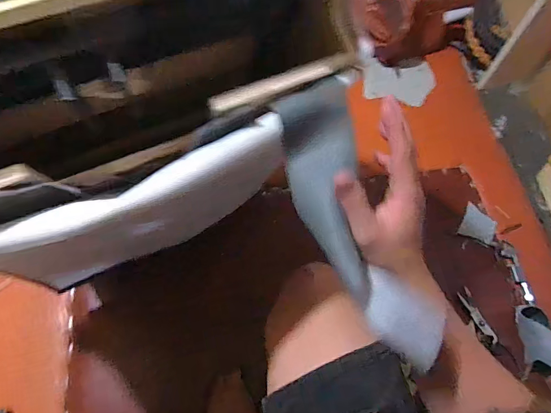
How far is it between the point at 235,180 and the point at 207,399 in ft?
1.44

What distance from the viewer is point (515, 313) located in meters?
0.78

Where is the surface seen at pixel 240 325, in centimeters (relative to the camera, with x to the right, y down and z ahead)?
(-7.2, 24.6, 74.8)

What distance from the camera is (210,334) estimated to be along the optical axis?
2.483ft

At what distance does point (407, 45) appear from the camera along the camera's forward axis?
107.7cm

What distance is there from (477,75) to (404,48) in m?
0.22

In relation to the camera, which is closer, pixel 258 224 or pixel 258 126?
pixel 258 126

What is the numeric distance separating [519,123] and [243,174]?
0.81 meters

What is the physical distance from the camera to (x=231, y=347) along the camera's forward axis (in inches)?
29.14

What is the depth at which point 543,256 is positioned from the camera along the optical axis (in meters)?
0.88

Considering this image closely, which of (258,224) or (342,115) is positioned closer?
(342,115)

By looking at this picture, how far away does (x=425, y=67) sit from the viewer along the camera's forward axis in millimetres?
1080

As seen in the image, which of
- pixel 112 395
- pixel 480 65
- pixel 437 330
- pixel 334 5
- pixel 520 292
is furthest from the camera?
pixel 480 65

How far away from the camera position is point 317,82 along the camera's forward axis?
360mm

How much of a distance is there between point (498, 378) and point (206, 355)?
21.22 inches

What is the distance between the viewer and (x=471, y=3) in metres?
1.08

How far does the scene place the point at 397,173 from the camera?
1.101ft

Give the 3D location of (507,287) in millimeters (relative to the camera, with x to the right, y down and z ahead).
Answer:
(516, 181, 813)

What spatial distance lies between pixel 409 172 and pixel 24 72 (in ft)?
1.15

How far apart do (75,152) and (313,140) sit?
1.126 ft

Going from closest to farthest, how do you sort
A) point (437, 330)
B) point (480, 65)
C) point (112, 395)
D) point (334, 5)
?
point (437, 330), point (334, 5), point (112, 395), point (480, 65)

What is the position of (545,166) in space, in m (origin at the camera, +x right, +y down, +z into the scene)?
(0.657, -0.097, 0.894)

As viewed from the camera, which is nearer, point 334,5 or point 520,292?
point 334,5
